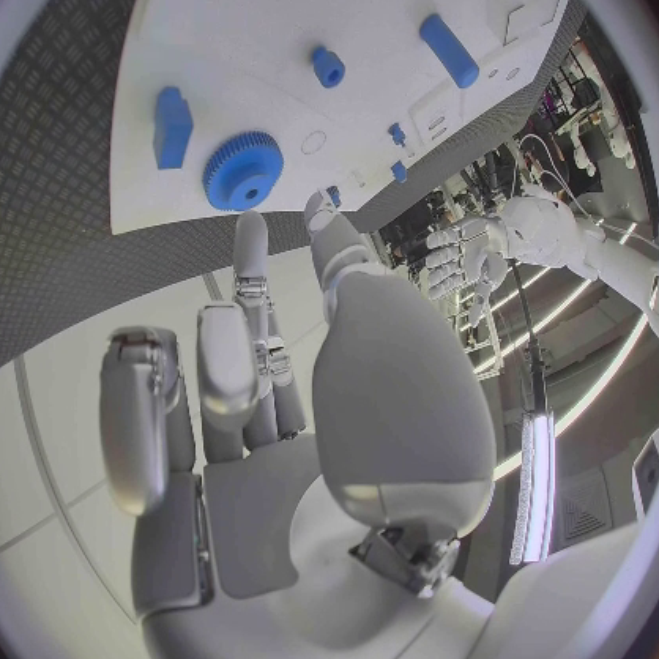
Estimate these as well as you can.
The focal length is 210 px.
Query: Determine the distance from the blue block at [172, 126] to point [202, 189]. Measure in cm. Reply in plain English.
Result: The distance of the blue block at [172, 126] from point [202, 189] is about 8.2 centimeters.
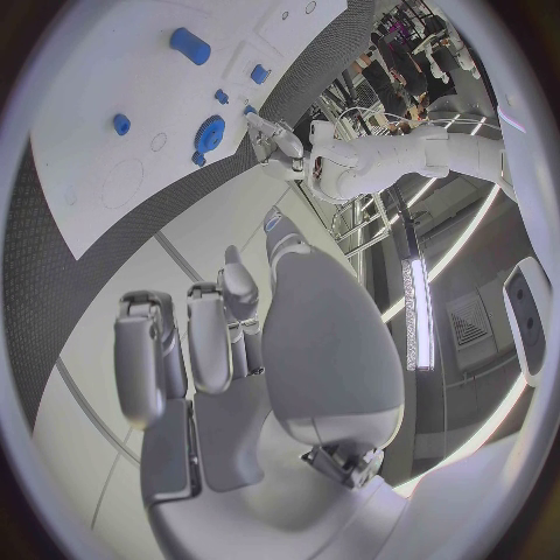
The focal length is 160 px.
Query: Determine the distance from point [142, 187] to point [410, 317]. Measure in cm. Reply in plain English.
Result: The distance of point [142, 187] from point [410, 317] is about 79.8 centimeters.
